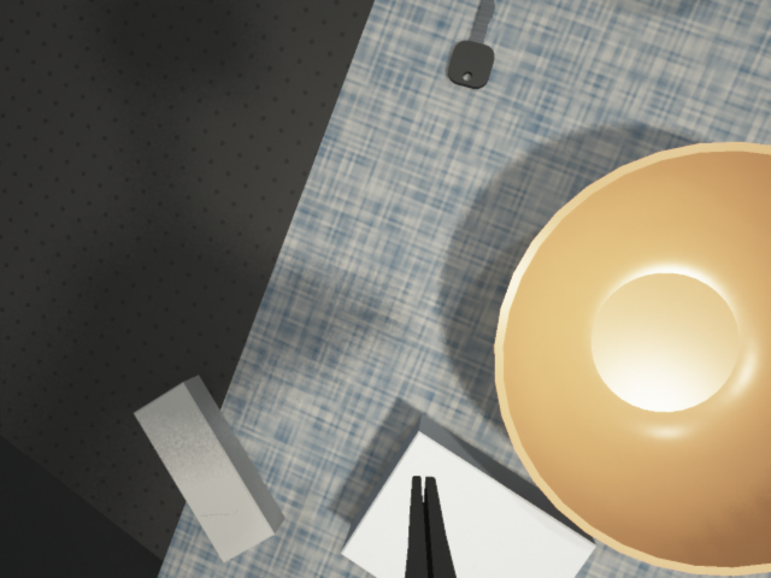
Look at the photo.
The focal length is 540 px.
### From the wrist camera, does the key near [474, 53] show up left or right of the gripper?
right

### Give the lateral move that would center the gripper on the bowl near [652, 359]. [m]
0.106 m right

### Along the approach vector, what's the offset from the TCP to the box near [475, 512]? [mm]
71 mm

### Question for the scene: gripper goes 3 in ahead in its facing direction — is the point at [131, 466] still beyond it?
yes

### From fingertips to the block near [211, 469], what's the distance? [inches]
6.3 in

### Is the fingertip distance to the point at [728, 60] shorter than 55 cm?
yes

